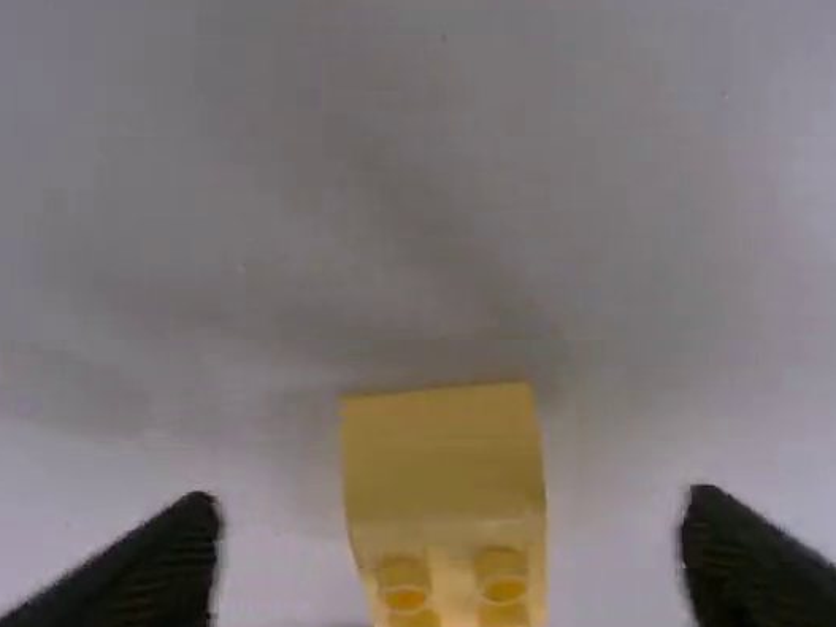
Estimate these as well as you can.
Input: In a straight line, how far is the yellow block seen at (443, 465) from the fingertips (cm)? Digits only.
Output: 0.9
